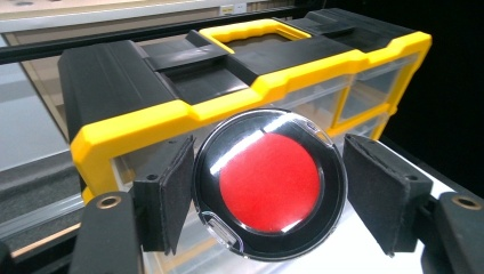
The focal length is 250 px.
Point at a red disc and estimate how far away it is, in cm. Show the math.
Position in the image: (269, 184)
Edge pixels: (233, 215), (310, 155)
Size in the image = sqrt((310 - 233)^2 + (215 - 155)^2) = 98 px
Real size: about 3.3 cm
Distance = focal length * real size / size in the image = 250 * 3.3 / 98 = 8.4 cm
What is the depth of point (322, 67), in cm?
22.2
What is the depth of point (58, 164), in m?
1.392
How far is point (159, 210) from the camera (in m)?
0.067
